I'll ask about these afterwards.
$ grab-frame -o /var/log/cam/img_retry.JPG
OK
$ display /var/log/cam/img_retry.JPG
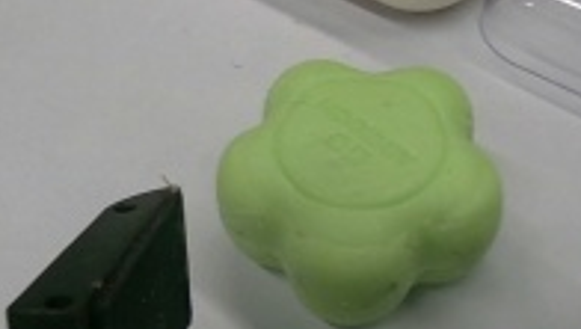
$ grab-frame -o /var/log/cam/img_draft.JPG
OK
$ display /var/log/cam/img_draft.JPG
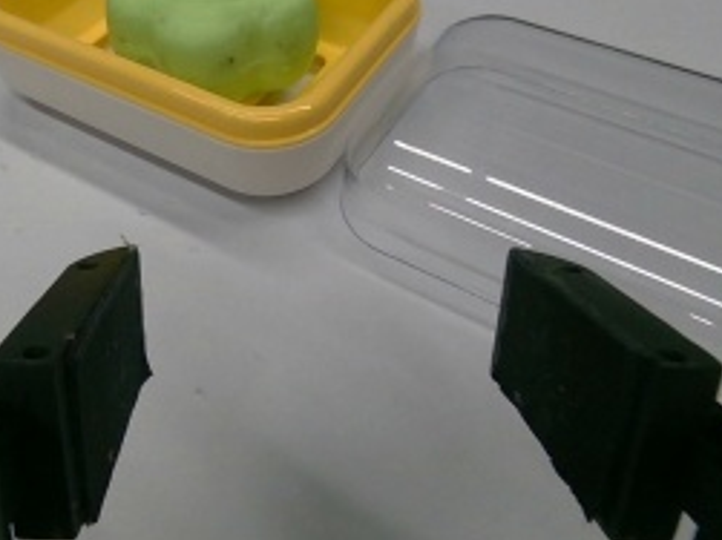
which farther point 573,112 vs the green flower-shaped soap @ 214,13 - Point 573,112.
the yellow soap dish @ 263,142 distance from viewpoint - 16cm.
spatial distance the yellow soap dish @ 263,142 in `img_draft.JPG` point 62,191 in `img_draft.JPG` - 7cm.
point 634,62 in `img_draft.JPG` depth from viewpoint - 24cm.
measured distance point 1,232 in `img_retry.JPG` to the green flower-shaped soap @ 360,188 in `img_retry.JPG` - 10cm.
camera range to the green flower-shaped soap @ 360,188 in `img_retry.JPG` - 13cm.
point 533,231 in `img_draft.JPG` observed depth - 19cm.
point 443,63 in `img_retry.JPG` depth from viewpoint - 20cm.
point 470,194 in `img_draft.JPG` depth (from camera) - 20cm.
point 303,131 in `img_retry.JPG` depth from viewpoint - 14cm.
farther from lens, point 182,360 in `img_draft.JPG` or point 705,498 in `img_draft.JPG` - Point 182,360 in `img_draft.JPG`.
